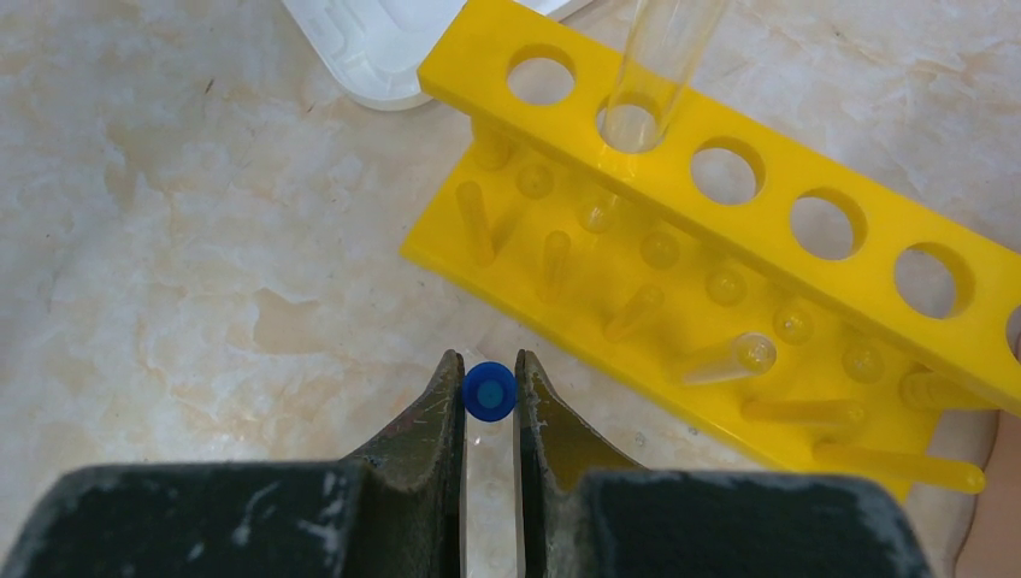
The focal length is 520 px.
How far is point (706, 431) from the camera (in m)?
0.220
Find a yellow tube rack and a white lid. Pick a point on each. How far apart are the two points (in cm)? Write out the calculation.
Yellow tube rack: at (668, 279), depth ≈ 22.4 cm
White lid: at (373, 36), depth ≈ 25.9 cm
Difference in the image plane ≈ 18.4 cm
Depth difference = 25.9 - 22.4 = 3.5 cm
Distance = √(difference in the image plane² + depth difference²) = √(18.4² + 3.5²) = 18.7 cm
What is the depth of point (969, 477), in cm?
14.0
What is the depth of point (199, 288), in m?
0.242
